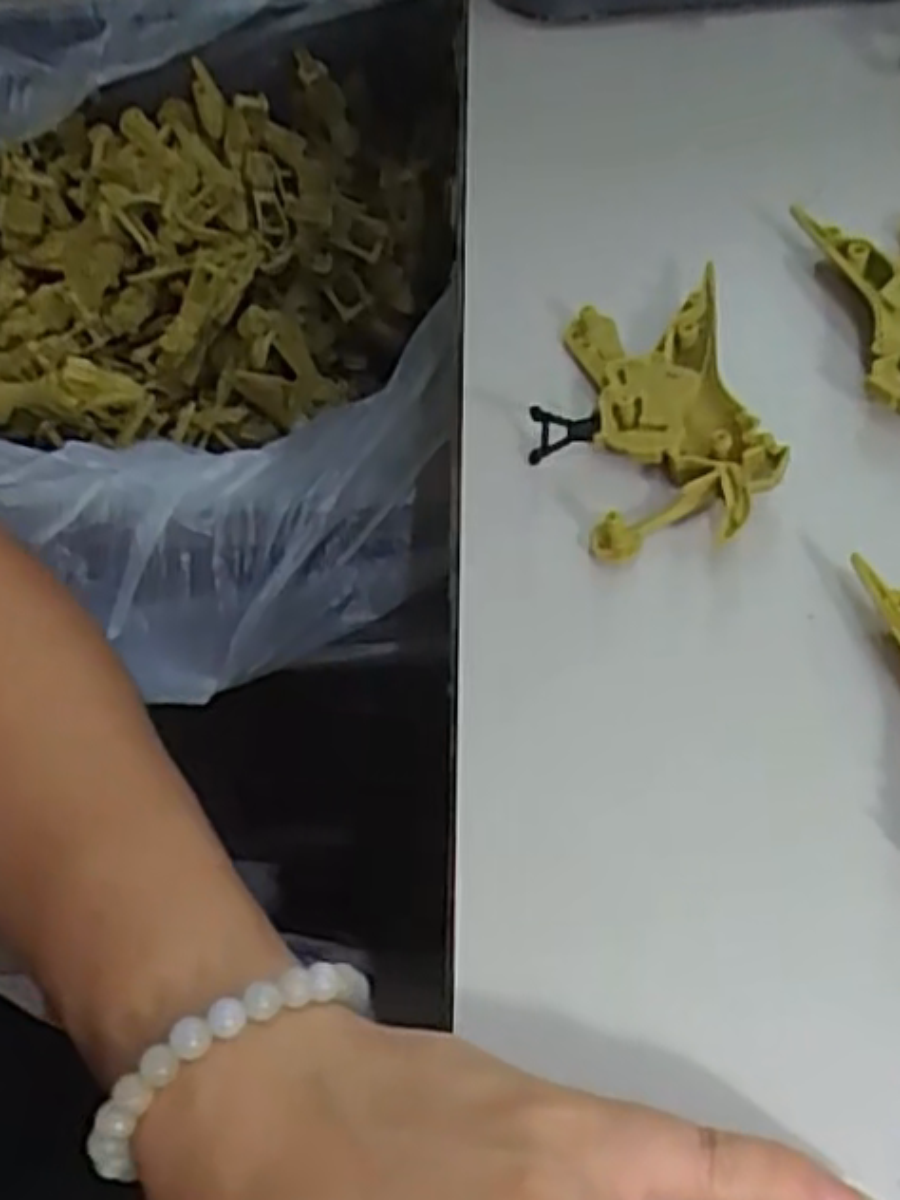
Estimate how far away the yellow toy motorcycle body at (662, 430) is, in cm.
33.3
